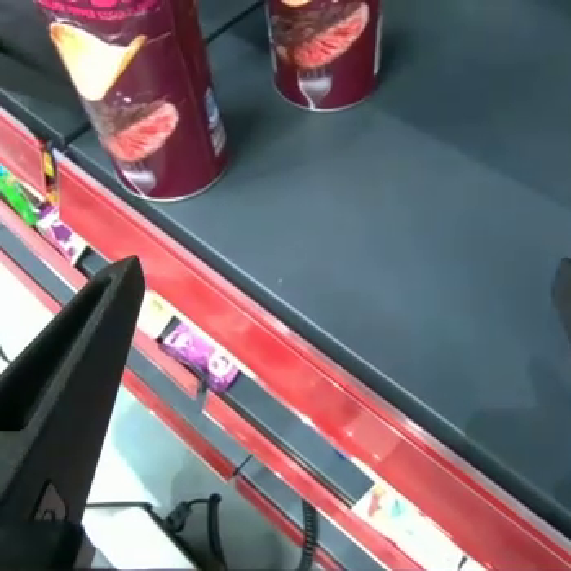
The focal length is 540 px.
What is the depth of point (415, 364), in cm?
23.8
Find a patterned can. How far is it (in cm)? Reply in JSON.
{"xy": [131, 43], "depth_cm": 20.5}
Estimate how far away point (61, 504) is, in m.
0.08
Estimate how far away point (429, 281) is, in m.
0.26
